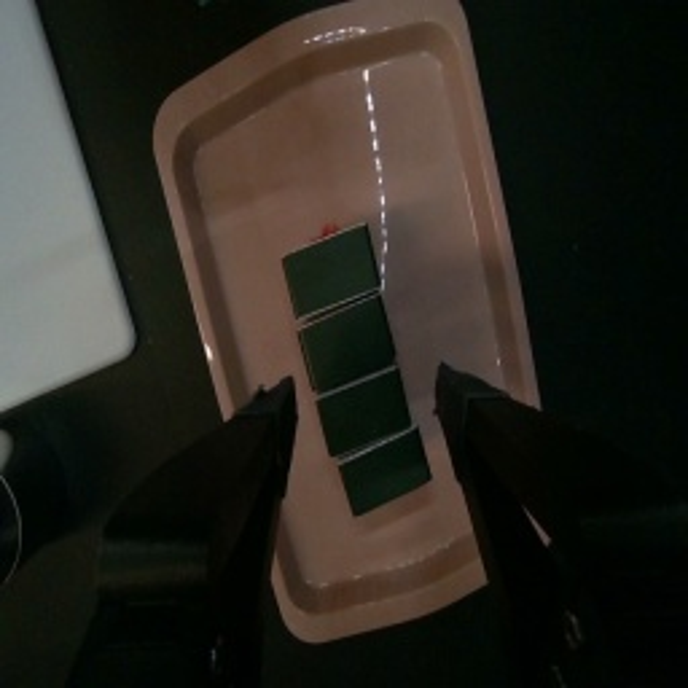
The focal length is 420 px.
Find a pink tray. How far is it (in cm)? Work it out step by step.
Location: (232, 165)
Edge pixels: (208, 354), (513, 278)
Size in pixels = √((513 − 208)² + (354 − 278)²) = 314 px
True size ≈ 14.7 cm
Distance from the camera = focal length × true size ÷ size in pixels = 420 × 14.7 ÷ 314 = 19.7 cm
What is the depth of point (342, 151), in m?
0.198
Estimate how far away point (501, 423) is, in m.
0.100
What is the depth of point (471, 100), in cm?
18.9
